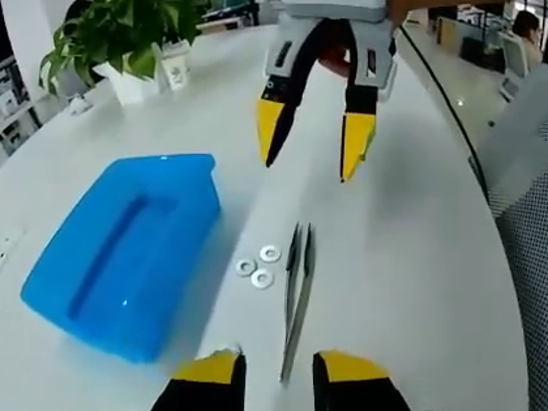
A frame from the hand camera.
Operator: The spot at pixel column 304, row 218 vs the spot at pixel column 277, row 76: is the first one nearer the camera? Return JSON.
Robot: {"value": false}
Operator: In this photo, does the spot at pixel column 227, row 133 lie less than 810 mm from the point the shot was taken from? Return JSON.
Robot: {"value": true}
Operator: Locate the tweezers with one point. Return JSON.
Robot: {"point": [299, 282]}
